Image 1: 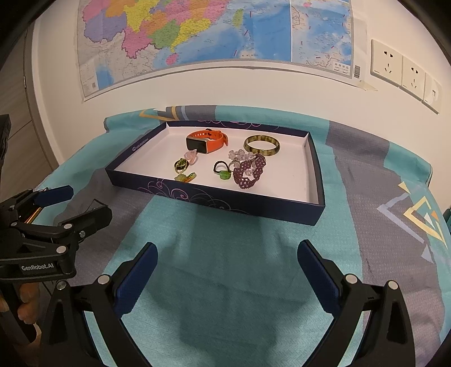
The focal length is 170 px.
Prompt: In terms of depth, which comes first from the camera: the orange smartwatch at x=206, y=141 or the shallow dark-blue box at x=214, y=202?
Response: The shallow dark-blue box is nearer the lens.

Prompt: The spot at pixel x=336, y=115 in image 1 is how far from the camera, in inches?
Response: Its depth is about 11.5 in.

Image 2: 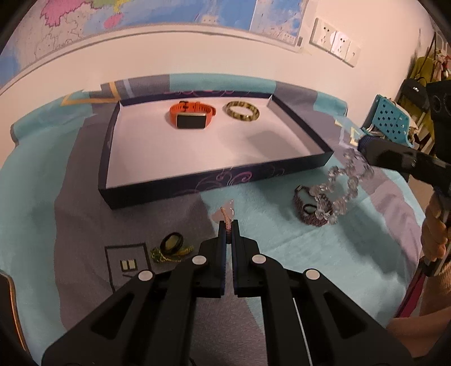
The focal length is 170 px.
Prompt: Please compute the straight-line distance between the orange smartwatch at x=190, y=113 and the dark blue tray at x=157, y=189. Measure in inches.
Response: 4.9 in

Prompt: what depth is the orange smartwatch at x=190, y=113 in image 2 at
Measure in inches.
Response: 8.6 in.

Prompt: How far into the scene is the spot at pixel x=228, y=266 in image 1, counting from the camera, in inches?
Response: About 5.6 in from the camera.

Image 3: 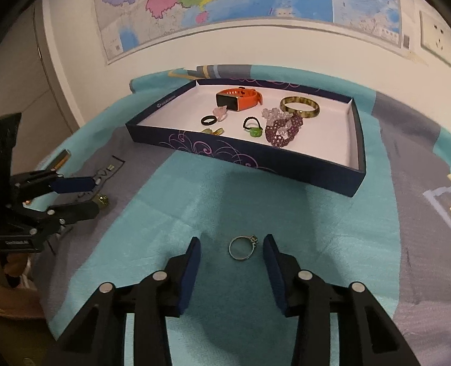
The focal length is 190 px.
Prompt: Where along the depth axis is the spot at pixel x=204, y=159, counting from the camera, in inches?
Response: I'd estimate 7.8 in.

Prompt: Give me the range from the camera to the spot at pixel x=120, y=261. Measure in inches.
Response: 5.0 in from the camera.

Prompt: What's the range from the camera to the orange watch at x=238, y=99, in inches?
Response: It's roughly 9.7 in from the lens.

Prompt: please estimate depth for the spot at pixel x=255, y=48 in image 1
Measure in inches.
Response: It's roughly 10.1 in from the lens.

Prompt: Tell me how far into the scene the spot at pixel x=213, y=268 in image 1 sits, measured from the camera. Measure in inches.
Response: About 5.6 in.

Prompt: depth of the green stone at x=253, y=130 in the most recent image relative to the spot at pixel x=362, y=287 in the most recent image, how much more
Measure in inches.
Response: Looks like 6.0 in.

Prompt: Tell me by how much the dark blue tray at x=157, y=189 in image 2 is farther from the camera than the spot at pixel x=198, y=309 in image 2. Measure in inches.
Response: Roughly 1.7 in.

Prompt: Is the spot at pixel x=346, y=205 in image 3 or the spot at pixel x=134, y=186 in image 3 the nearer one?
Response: That would be the spot at pixel x=346, y=205 in image 3.

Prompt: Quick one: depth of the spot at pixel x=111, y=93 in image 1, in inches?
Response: Its depth is about 16.3 in.

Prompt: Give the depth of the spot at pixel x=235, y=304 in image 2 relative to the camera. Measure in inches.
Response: Depth: 4.4 in.

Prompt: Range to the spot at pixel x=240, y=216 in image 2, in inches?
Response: Close to 6.5 in.

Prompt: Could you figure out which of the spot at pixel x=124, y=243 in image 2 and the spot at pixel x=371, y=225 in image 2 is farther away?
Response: The spot at pixel x=371, y=225 in image 2 is further.

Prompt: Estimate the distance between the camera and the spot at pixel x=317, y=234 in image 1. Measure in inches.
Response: 6.3 in or so.

